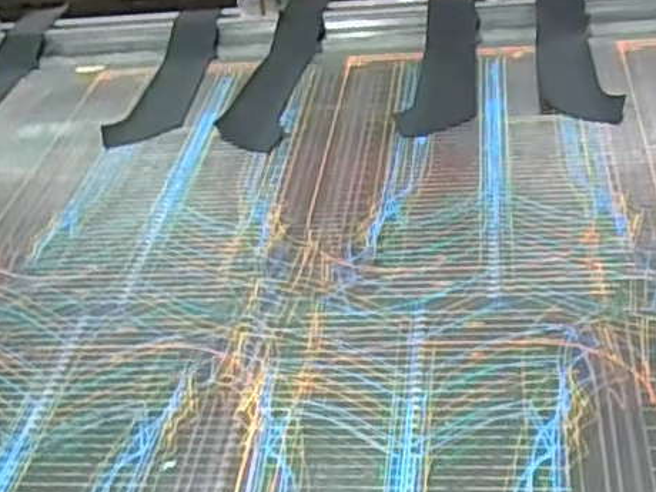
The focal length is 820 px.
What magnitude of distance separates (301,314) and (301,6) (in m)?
0.587

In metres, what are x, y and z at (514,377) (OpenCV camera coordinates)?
(0.160, 0.113, 0.693)

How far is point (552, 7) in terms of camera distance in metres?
1.132

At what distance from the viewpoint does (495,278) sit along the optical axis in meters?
0.783

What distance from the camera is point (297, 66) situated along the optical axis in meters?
1.132

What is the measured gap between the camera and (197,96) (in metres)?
1.099

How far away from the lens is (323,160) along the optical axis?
0.955 metres

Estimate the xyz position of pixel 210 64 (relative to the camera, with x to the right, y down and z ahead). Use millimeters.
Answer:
(-163, -252, 1159)

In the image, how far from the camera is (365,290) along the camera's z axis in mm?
798

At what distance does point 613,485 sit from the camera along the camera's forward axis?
1.982 feet

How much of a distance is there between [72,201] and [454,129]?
45.3 cm

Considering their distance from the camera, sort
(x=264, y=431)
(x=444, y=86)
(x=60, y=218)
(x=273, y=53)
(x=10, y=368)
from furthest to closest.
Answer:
(x=273, y=53)
(x=444, y=86)
(x=60, y=218)
(x=10, y=368)
(x=264, y=431)

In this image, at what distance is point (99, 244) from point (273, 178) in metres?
0.202

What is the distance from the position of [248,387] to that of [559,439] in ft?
0.887

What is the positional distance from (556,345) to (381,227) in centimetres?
23.8

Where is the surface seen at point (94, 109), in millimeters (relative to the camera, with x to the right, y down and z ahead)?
(-304, -179, 1101)

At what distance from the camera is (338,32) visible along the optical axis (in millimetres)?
1178

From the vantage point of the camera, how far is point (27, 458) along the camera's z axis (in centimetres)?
70.6

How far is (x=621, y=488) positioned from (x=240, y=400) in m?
0.324

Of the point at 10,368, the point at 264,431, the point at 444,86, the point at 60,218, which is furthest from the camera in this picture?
the point at 444,86

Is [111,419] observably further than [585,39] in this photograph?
No

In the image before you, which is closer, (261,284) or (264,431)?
(264,431)
